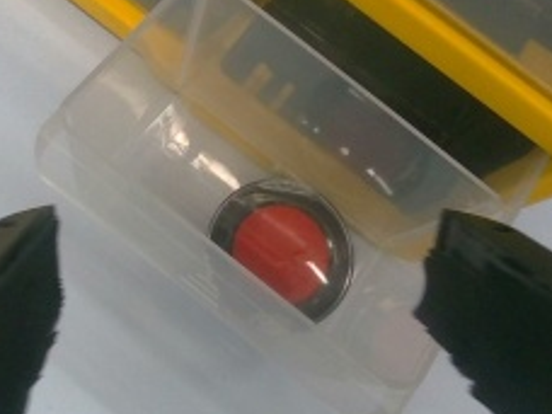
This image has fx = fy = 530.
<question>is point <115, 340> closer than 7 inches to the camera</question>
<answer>No</answer>
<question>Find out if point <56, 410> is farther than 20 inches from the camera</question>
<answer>No</answer>
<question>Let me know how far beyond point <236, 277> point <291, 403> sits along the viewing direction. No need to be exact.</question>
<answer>Roughly 4 inches</answer>
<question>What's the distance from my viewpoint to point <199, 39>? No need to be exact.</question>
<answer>Roughly 7 inches</answer>
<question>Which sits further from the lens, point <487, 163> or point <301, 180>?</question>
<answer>Point <301, 180></answer>
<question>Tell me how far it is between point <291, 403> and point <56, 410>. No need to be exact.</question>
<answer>Roughly 4 inches</answer>
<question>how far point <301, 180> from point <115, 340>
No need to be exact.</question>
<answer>Roughly 4 inches</answer>
